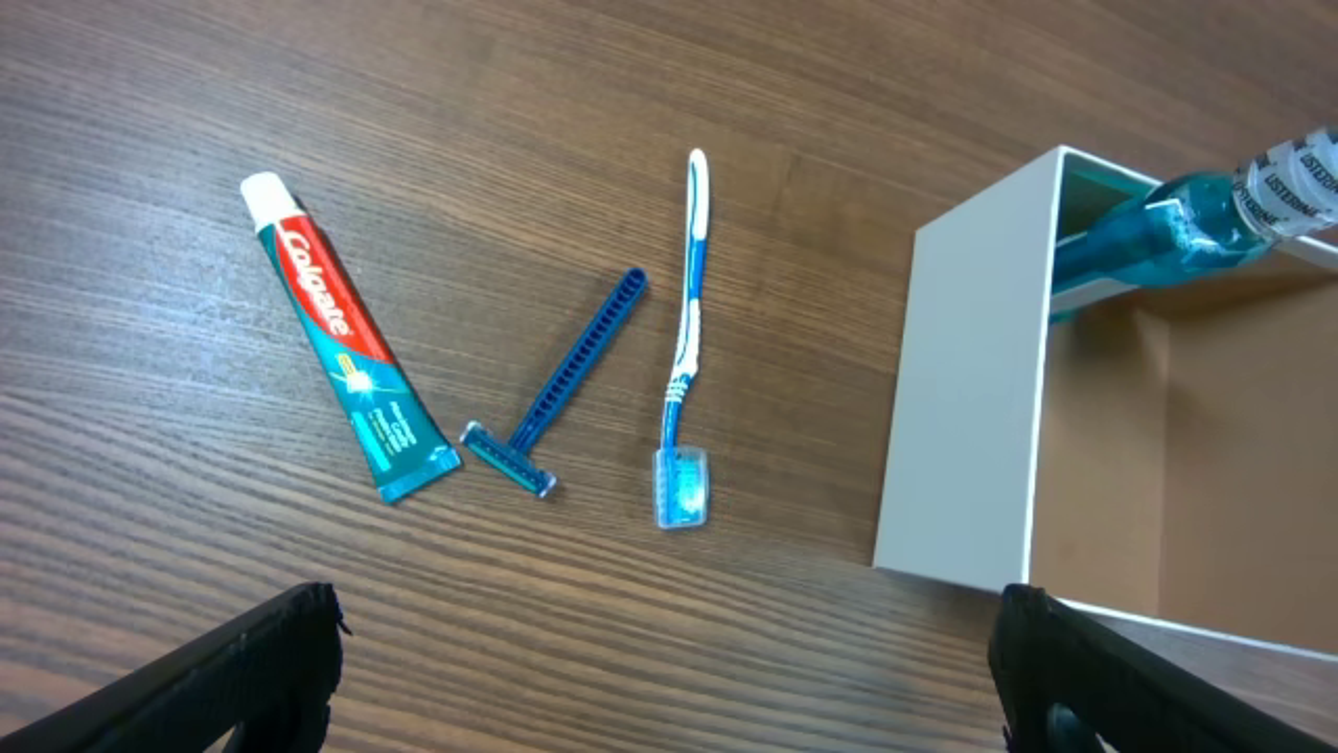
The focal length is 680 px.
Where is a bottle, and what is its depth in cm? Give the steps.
Position in the image: (1192, 231)
Edges: (1183, 179), (1214, 270)
Apparent size = sqrt((1214 - 1183)^2 + (270 - 179)^2) = 96 px
True size ≈ 3.7 cm
Distance = focal length * true size / apparent size = 680 * 3.7 / 96 = 26.2 cm
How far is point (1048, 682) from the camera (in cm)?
8.2
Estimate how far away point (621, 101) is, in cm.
34.5
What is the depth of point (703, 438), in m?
0.326
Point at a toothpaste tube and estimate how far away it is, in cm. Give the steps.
Position in the image: (410, 452)
Edges: (269, 175), (423, 483)
Apparent size = sqrt((423 - 269)^2 + (483 - 175)^2) = 344 px
True size ≈ 14.4 cm
Distance = focal length * true size / apparent size = 680 * 14.4 / 344 = 28.5 cm
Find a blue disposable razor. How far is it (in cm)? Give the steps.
Position in the image: (509, 457)
Edges: (501, 469), (640, 270)
Apparent size = sqrt((640 - 501)^2 + (469 - 270)^2) = 243 px
True size ≈ 11.1 cm
Distance = focal length * true size / apparent size = 680 * 11.1 / 243 = 31.1 cm
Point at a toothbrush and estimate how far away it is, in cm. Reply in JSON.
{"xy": [680, 461], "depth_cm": 31.5}
